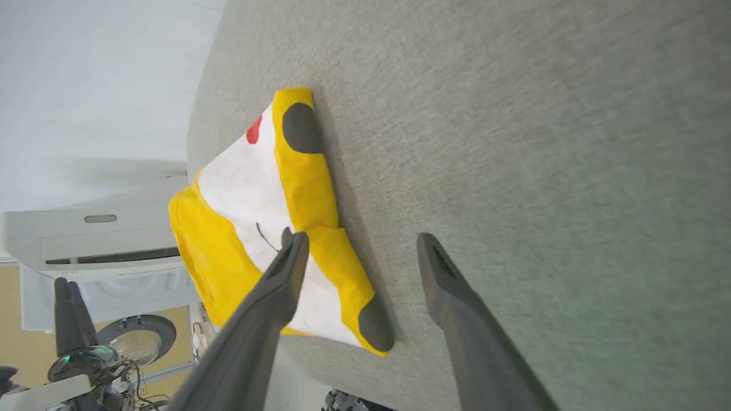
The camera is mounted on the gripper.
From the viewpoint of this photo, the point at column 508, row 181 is 10.1 cm away.
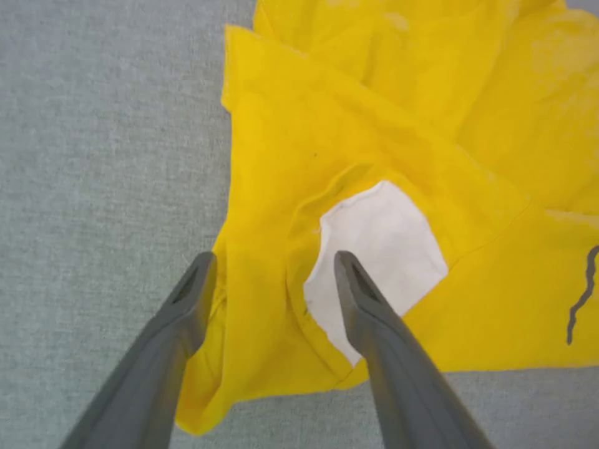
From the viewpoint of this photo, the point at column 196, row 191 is 12.4 cm away.
